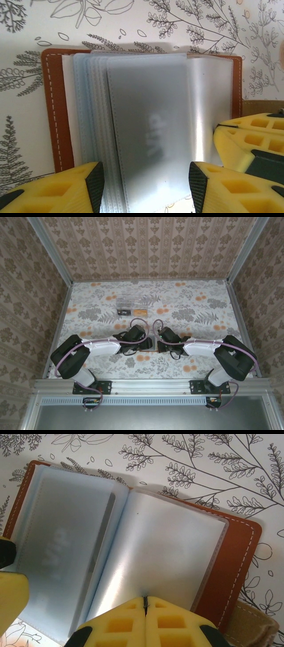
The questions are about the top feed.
Tell me the depth offset from the spot at 234,180 to the grey credit card located at 151,133. Use centimetres. Answer in JSON.
=> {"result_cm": 3.4}
quick q: the spot at 54,189 farther from cam than the spot at 267,79? Answer in JSON.
=> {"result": false}
Does the spot at 72,91 lie beyond 5 cm of the camera? Answer in JSON.
=> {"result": true}
Estimate depth: the spot at 159,167. Use centimetres. Answer in JSON.
=> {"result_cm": 10.9}
What's the depth of the spot at 232,162 in this frame in centimetres? Answer in JSON.
=> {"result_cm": 11.5}
Calculate the distance from the spot at 267,79 to the grey credit card located at 151,133. Use centimetres. Answer in JSON.
=> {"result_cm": 16.5}
dist the spot at 202,147 to the spot at 54,189 in centimetres? Answer in JSON.
=> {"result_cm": 10.0}
How far does the spot at 202,147 lie from the point of view of this shot in centimetres? Answer in JSON.
=> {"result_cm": 12.9}
